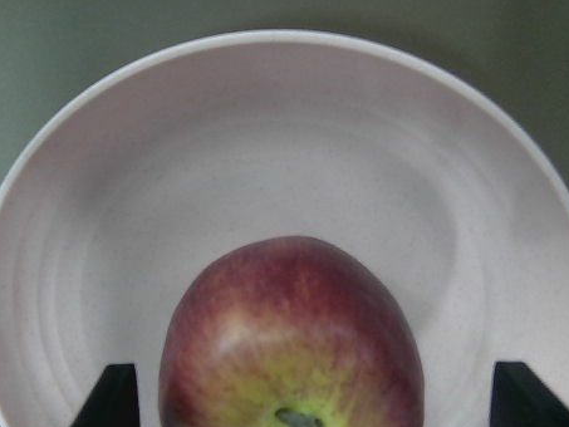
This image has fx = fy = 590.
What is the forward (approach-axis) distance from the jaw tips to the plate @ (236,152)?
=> The plate @ (236,152) is 1.6 in ahead.
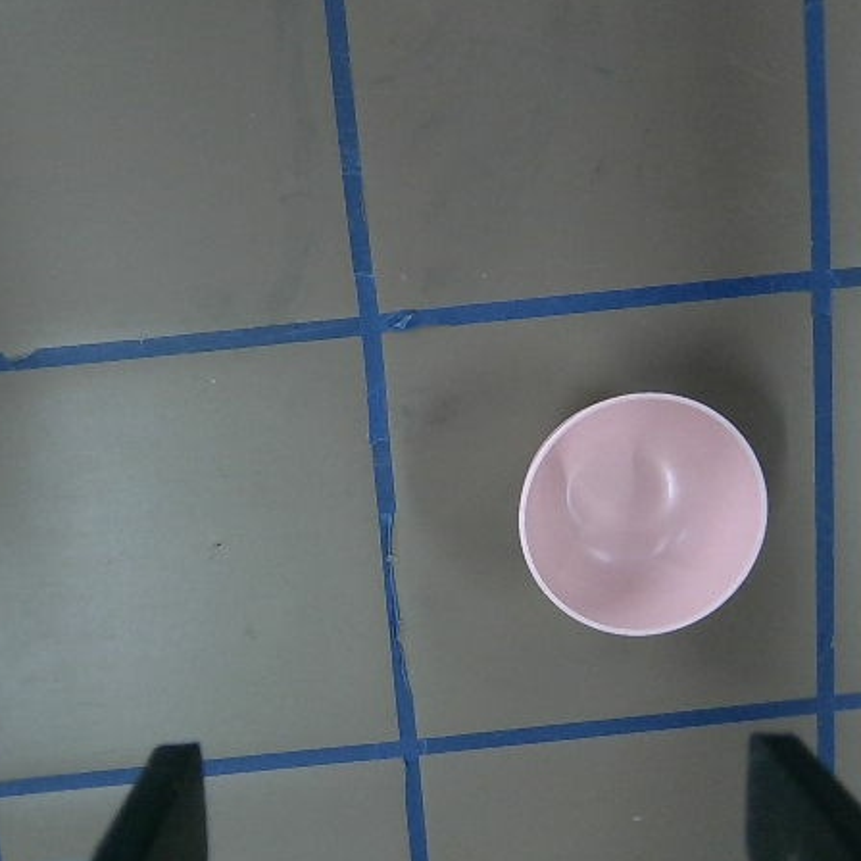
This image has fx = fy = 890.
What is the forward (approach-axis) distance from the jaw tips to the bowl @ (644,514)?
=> The bowl @ (644,514) is 12.5 in ahead.
